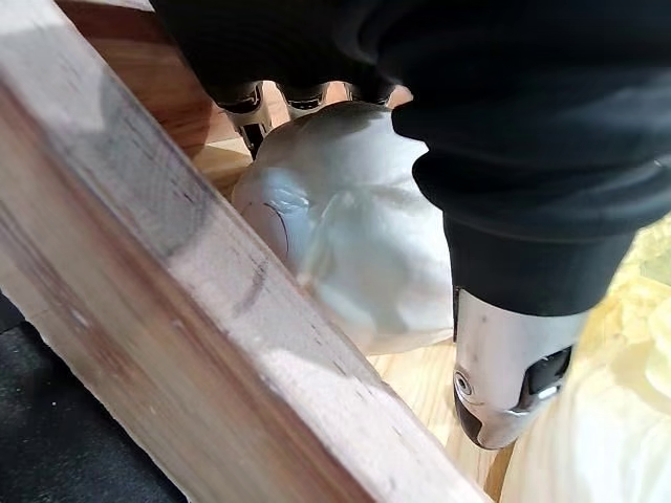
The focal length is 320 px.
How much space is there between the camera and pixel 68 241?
67 mm

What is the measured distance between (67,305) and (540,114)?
11.2 centimetres

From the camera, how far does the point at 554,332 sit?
6.7 centimetres

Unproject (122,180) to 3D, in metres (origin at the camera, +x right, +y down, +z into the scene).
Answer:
(-0.043, -0.016, 0.061)

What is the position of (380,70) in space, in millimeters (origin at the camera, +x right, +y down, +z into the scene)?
(7, -36, 60)

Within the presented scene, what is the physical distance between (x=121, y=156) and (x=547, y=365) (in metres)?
0.100

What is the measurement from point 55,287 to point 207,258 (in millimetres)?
50

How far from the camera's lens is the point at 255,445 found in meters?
0.072

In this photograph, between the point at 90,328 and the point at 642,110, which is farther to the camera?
the point at 90,328

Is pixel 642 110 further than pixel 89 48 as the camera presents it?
No

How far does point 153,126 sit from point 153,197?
18 mm

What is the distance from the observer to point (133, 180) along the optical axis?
0.204 ft

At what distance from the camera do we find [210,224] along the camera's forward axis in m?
0.067

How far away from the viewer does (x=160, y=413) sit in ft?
0.288

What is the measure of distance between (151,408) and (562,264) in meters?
0.107

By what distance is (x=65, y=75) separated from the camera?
0.203 ft

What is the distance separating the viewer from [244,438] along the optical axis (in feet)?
0.237

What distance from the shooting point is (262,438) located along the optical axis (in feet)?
0.225

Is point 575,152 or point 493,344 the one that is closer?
point 575,152

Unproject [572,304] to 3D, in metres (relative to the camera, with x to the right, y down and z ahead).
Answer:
(0.046, 0.009, 0.064)
